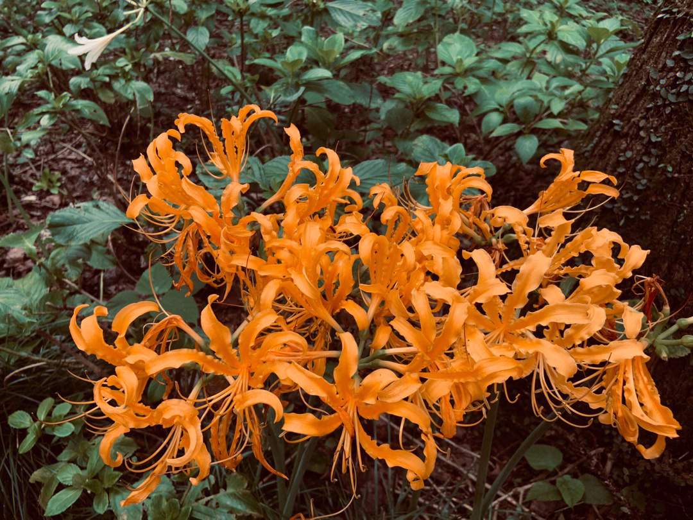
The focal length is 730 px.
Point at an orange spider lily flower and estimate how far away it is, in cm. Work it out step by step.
Location: (354, 408)
Endpoints: (292, 364), (430, 472)
Size in the image = sqrt((430 - 292)^2 + (472 - 364)^2) = 175 px
Real size: about 11.4 cm
Depth = focal length * real size / size in the image = 730 * 11.4 / 175 = 47.6 cm
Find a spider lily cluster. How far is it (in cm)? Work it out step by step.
Location: (369, 313)
Endpoints: (74, 318), (652, 301)
Size in the image = sqrt((652 - 74)^2 + (318 - 301)^2) = 578 px
Real size: about 42.0 cm
Depth = focal length * real size / size in the image = 730 * 42.0 / 578 = 53.0 cm
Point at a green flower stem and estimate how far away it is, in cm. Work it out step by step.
Location: (201, 53)
Endpoints: (148, 5), (252, 101)
Size in the image = sqrt((252 - 148)^2 + (101 - 5)^2) = 142 px
Real size: about 15.3 cm
Depth = focal length * real size / size in the image = 730 * 15.3 / 142 = 78.7 cm
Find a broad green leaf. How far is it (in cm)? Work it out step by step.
Location: (85, 222)
Endpoints: (49, 228), (124, 214)
Size in the image = sqrt((124 - 49)^2 + (228 - 214)^2) = 76 px
Real size: about 8.0 cm
Depth = focal length * real size / size in the image = 730 * 8.0 / 76 = 76.8 cm
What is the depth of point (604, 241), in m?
0.554
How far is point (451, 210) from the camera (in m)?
0.573
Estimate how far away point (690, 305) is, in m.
0.748
